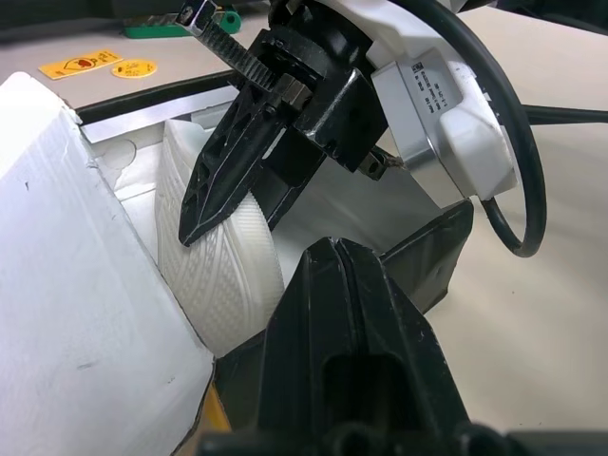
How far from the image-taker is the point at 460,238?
16.5 centimetres

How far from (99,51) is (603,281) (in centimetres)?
50.0

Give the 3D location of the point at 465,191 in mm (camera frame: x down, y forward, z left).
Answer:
(-11, 110, -48)

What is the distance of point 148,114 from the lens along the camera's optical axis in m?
0.195

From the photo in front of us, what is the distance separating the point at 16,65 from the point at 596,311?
0.529 metres

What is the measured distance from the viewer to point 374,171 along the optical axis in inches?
6.80

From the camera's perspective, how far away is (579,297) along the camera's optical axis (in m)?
0.214

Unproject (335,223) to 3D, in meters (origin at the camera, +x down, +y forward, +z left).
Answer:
(-0.004, 0.224, -0.019)

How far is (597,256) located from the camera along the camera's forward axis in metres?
0.236

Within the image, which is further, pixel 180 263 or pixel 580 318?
pixel 580 318

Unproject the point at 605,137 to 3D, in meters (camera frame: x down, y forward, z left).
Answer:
(-0.085, 0.338, -0.276)

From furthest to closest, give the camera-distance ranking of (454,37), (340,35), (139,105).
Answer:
(139,105) → (340,35) → (454,37)

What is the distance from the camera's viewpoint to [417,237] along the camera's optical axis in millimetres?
135

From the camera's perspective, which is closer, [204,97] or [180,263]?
[180,263]

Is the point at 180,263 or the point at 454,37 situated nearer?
the point at 454,37

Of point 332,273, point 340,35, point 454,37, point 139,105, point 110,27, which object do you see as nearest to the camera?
point 332,273

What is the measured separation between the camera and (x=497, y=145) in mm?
94

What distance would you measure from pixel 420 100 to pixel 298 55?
0.048 m

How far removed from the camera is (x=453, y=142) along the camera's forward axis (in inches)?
3.77

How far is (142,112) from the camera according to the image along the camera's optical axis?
0.638ft

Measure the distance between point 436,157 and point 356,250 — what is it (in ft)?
0.135

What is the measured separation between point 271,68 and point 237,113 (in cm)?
2.1

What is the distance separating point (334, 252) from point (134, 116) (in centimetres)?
15.8
